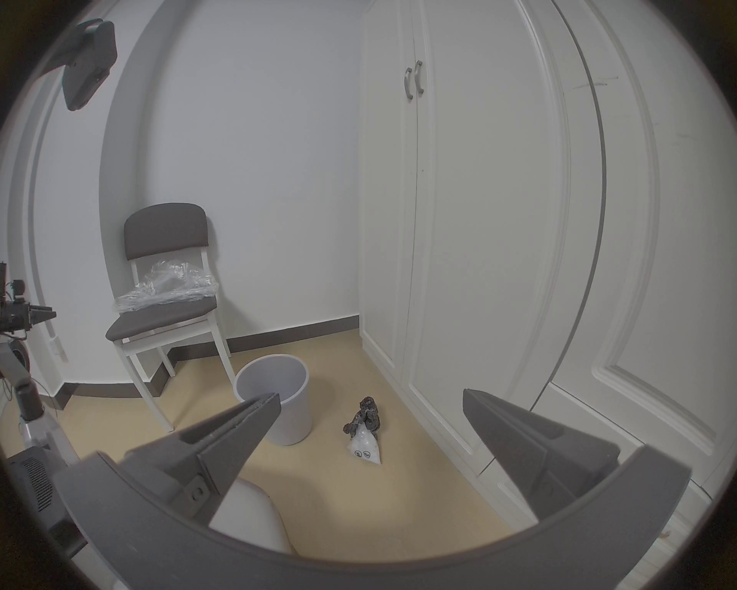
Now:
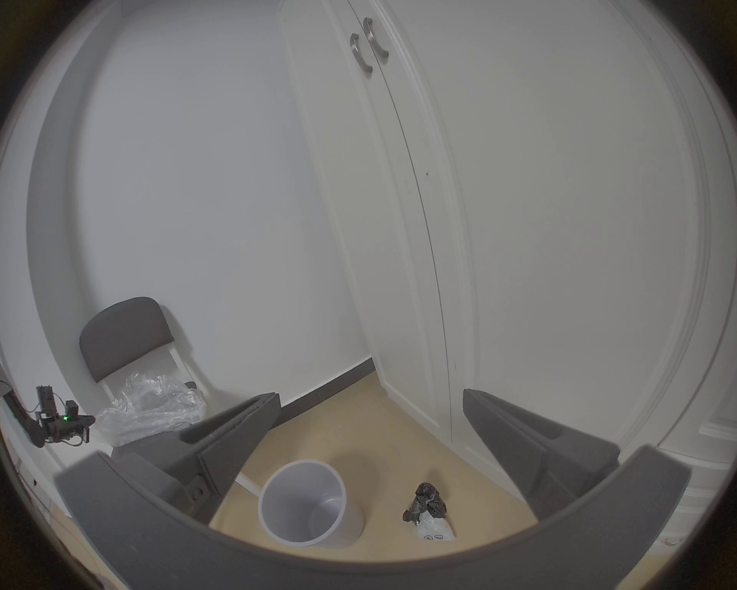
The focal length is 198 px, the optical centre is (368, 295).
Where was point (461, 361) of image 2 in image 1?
[418, 297]
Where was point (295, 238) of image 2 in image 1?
[328, 198]
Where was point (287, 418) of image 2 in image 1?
[274, 343]
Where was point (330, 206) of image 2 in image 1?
[362, 180]
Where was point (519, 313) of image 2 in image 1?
[452, 258]
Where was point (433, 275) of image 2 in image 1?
[413, 234]
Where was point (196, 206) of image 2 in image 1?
[260, 150]
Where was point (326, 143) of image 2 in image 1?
[372, 135]
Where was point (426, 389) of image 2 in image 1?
[392, 329]
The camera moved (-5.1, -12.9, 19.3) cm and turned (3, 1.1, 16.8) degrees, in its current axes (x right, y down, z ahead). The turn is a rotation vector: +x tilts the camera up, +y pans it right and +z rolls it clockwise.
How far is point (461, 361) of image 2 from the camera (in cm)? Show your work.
Match in image 1: (418, 297)
Lens distortion: too large to triangulate
Depth ≈ 34.9 cm
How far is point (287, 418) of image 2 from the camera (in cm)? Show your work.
Match in image 1: (274, 343)
Lens distortion: too large to triangulate
Depth ≈ 84.1 cm
